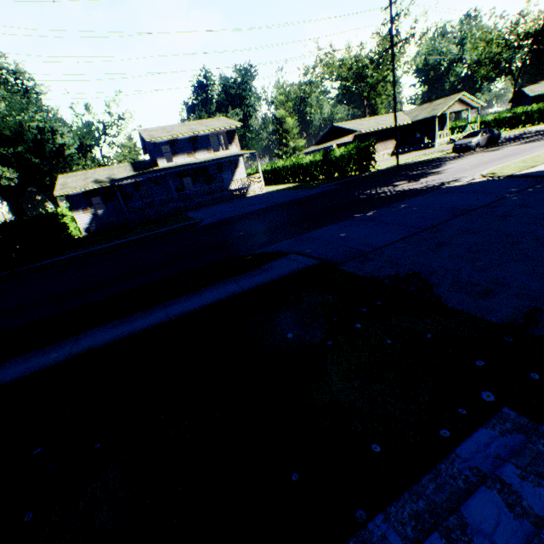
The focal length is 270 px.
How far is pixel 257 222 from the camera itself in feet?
46.4

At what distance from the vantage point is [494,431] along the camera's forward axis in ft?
7.09

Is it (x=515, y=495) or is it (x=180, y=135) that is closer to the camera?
(x=515, y=495)

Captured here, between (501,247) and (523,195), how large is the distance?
15.8 ft

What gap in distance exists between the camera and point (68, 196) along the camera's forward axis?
28516 millimetres

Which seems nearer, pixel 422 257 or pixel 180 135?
pixel 422 257

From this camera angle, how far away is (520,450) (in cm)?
182

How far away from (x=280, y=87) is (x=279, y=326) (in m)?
75.3

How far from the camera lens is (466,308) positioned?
396 cm

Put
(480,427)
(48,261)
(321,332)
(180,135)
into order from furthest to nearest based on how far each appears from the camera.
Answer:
1. (180,135)
2. (48,261)
3. (321,332)
4. (480,427)

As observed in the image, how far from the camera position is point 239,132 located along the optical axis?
5853cm

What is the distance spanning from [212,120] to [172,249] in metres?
31.2

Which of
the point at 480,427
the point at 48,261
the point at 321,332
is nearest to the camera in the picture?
the point at 480,427

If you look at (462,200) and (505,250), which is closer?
(505,250)

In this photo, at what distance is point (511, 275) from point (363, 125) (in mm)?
45555

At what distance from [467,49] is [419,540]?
107573 millimetres

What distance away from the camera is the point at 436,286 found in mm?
4664

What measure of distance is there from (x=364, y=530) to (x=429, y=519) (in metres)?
0.42

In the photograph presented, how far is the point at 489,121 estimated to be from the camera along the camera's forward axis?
4569 cm

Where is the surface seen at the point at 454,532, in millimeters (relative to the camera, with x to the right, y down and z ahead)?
(1021, 1459, 1523)

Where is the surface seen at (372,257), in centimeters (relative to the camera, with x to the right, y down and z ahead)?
(241, -36, 650)

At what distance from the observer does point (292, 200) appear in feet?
63.4

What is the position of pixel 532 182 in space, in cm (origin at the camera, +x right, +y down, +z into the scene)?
(941, -324, 983)
